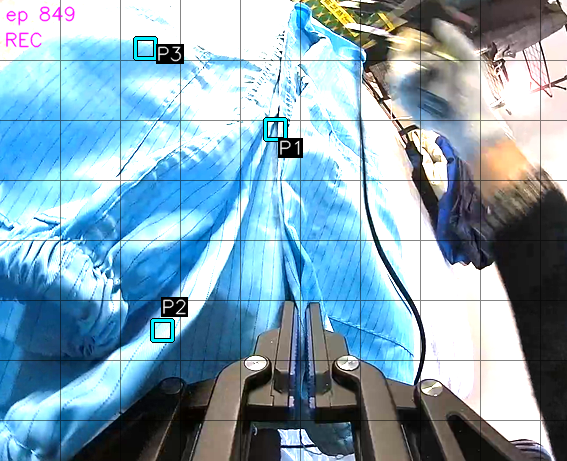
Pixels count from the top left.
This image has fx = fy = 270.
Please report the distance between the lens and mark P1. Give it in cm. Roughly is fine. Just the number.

17

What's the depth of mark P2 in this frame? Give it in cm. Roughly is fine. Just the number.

7

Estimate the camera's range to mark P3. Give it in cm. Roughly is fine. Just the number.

11

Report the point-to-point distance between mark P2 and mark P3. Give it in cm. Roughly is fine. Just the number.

14

